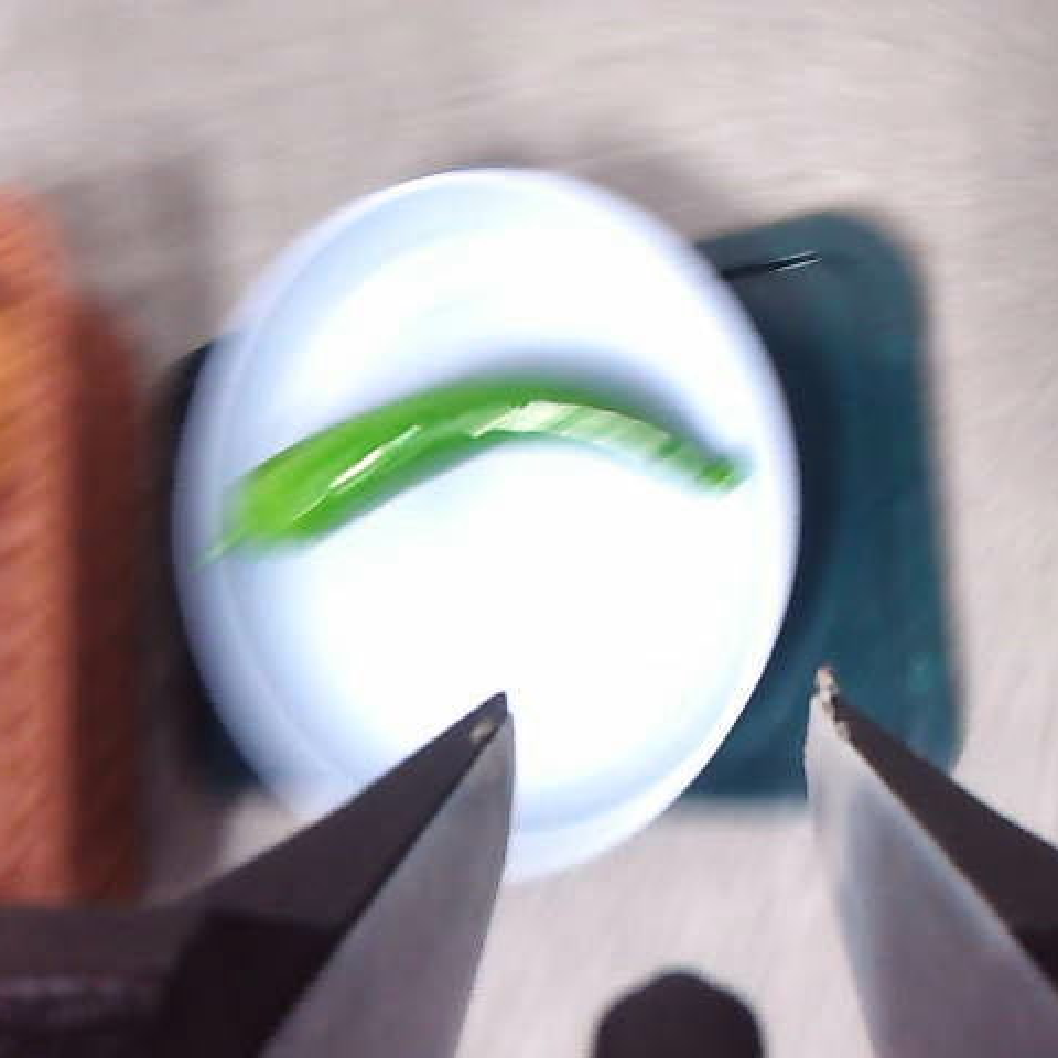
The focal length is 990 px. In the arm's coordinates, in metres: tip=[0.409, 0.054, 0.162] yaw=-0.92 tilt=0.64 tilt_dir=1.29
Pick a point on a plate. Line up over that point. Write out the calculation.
Plate: at (666, 730)
Where the gripper would land: (875, 690)
Error right in the image ≈ -0.055 m
Error up in the image ≈ -0.013 m
Image right, in the arm's axes = (cos(yaw), sin(yaw)) = (cos(-0.92), sin(-0.92)) = (0.606, -0.796)
Image up, in the arm's axes = (-sin(yaw), cos(yaw)) = (0.796, 0.606)
Move = error right × image right + error up × image up = -0.055 × (0.606, -0.796) + (-0.013) × (0.796, 0.606) = (-0.044, 0.036) m
New position = tip + move = (0.409, 0.054) + (-0.044, 0.036) = (0.365, 0.090) m
Length of the move = √((-0.044)² + 0.036²) = 0.057 m
Lined up before the move (within 0.02 m)? 0.057 ≥ 0.02, so no
